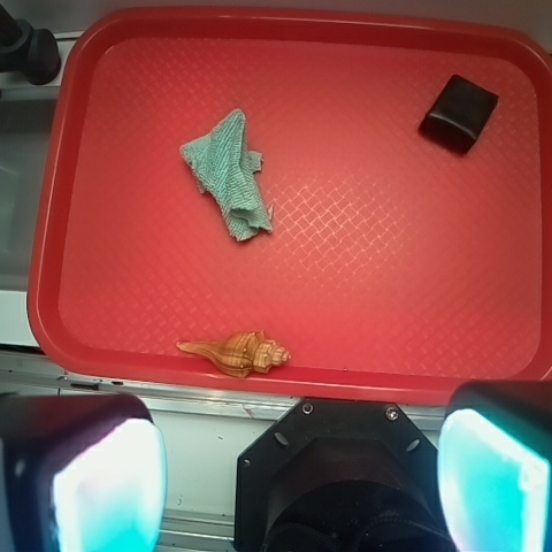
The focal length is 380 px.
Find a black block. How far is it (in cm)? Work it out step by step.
Pixel: (458, 113)
Opposite edges: (442, 144), (475, 85)
Size in pixels = √((475 - 442)² + (144 - 85)²) = 68 px
Real size ≈ 5.4 cm
Distance from the camera = focal length × real size / size in pixels = 380 × 5.4 / 68 = 30.2 cm
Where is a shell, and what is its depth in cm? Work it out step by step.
Pixel: (238, 352)
Opposite edges: (231, 336), (238, 378)
Size in pixels = √((238 - 231)² + (378 - 336)²) = 43 px
Real size ≈ 3.1 cm
Distance from the camera = focal length × real size / size in pixels = 380 × 3.1 / 43 = 27.4 cm
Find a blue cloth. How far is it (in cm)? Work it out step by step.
Pixel: (229, 171)
Opposite edges: (211, 131), (264, 230)
Size in pixels = √((264 - 211)² + (230 - 131)²) = 112 px
Real size ≈ 8.5 cm
Distance from the camera = focal length × real size / size in pixels = 380 × 8.5 / 112 = 28.8 cm
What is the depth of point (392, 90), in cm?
30.2
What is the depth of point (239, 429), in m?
0.287
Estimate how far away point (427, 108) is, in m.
0.300
